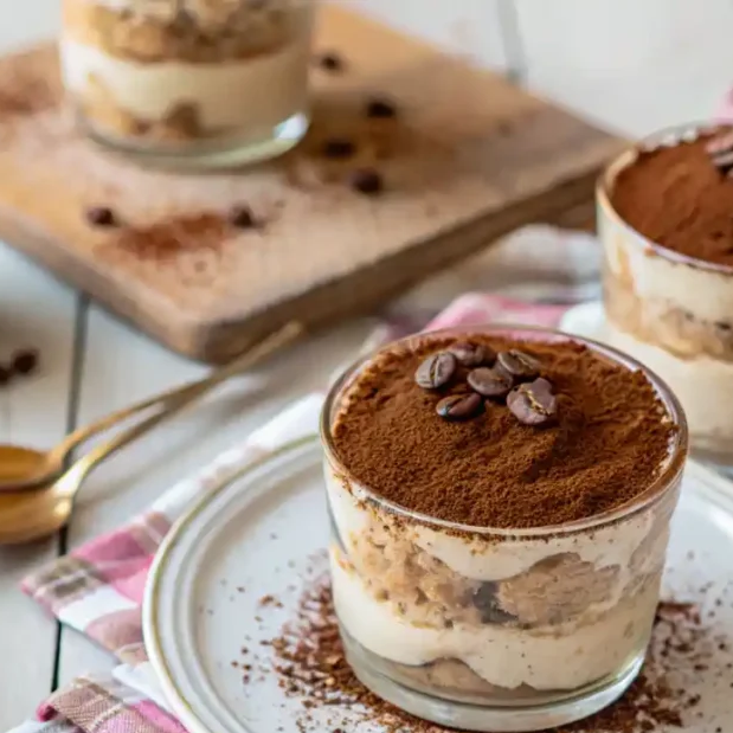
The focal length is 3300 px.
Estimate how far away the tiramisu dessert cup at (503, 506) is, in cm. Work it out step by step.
Opposite edges: (503, 327), (503, 732)
True size ≈ 9.7 cm
Size in pixels = 732 − 327 = 405 px
Distance = focal length × true size ÷ size in pixels = 3300 × 9.7 ÷ 405 = 79.0 cm
